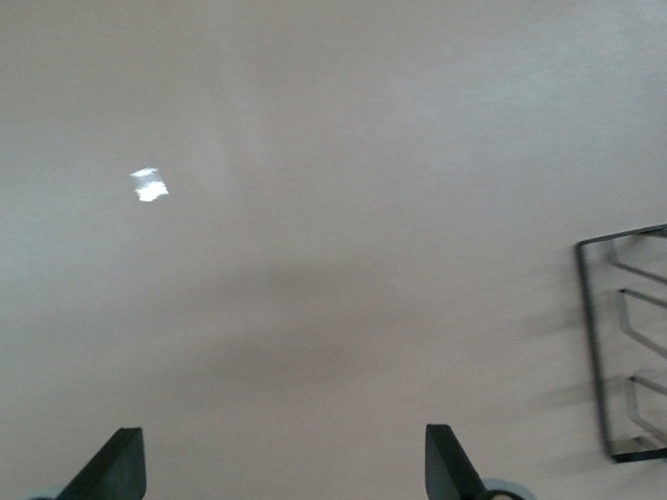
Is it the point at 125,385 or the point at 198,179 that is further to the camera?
the point at 125,385

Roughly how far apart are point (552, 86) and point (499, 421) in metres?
0.333

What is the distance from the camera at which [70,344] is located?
20.18 inches

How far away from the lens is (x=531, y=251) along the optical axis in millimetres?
467

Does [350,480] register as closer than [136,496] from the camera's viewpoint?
No

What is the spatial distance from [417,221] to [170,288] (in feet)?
0.868

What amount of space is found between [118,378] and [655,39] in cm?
62.6

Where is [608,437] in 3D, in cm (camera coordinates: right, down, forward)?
(27.8, 19.0, 48.6)

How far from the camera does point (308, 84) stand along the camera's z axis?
460mm

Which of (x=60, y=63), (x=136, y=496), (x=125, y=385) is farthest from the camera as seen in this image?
(x=125, y=385)

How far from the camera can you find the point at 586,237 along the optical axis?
0.462 m

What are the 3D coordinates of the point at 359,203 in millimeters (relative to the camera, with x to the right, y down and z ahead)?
(25, -46, 472)

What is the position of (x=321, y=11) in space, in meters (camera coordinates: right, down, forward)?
(-0.012, -0.226, 0.451)

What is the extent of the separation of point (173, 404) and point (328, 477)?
18.6 centimetres

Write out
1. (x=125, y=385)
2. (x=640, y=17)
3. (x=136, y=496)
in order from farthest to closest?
(x=125, y=385) → (x=640, y=17) → (x=136, y=496)

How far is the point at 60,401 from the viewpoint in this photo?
0.522 m

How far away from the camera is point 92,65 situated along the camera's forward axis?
18.54 inches

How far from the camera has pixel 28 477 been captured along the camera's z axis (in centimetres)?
53.8

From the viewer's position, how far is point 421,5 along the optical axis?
0.445 m

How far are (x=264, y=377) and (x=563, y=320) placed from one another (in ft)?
1.011

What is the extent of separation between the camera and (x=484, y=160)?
0.459 m

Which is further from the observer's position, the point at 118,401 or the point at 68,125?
the point at 118,401

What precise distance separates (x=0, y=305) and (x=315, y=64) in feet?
1.410
